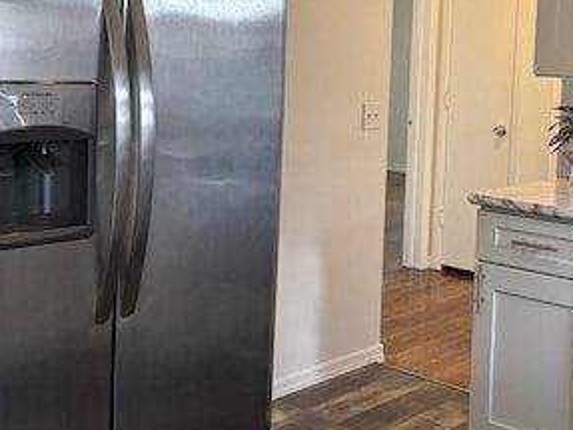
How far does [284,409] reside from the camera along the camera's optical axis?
3.73m

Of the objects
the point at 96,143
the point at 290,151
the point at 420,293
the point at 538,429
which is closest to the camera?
the point at 96,143

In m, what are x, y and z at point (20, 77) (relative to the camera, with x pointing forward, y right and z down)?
(1.91, -0.52, -0.27)

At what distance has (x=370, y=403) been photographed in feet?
12.4

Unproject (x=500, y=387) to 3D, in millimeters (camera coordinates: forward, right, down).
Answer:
(3057, 687, 549)

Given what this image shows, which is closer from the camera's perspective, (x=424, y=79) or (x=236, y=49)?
(x=236, y=49)

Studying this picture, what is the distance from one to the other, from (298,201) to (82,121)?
1790 mm

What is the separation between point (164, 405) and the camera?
2.33 meters

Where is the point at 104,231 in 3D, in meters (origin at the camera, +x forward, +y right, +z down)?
(2.10, -0.39, 0.03)

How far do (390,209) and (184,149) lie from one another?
5.95 metres

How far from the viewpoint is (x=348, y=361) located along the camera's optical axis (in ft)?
13.5

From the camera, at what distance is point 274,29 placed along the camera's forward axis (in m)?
2.35

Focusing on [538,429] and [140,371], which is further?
[538,429]

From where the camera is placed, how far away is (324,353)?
13.1 feet

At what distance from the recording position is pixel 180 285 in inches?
90.0

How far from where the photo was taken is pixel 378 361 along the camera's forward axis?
13.9 ft

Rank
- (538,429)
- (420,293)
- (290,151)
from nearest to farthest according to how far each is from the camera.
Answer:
(538,429)
(290,151)
(420,293)

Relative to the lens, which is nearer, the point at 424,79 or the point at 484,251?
the point at 484,251

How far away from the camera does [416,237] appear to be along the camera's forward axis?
19.3ft

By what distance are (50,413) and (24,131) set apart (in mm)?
608

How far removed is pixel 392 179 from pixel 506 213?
6867 millimetres

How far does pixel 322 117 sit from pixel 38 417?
198 centimetres

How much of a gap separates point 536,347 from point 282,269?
3.65ft
